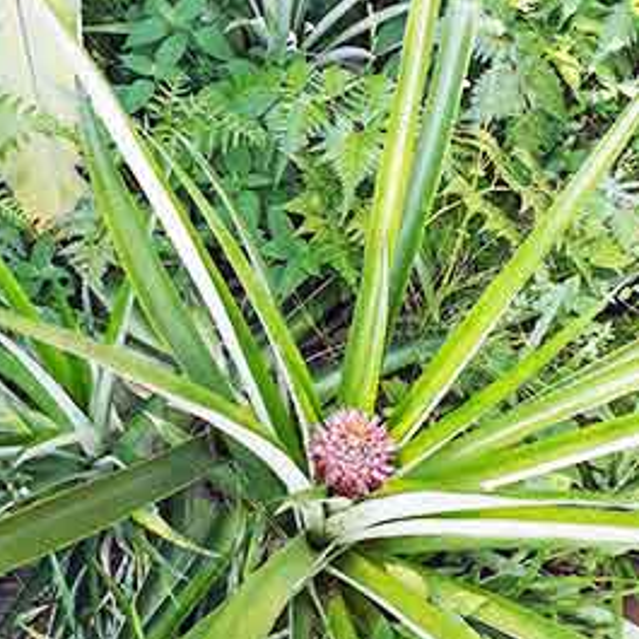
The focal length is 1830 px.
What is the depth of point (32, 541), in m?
1.452
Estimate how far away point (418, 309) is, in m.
1.881
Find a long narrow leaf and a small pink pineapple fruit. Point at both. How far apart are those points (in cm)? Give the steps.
Long narrow leaf: at (399, 157), depth ~ 158.7 cm
Small pink pineapple fruit: at (353, 454), depth ~ 157.6 cm
Offset across the image ~ 25.9 cm
Depth offset = 158.7 - 157.6 = 1.1 cm
Total distance = sqrt(offset across the image**2 + depth offset**2) = sqrt(25.9**2 + 1.1**2) = 25.9 cm
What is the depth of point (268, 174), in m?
1.887
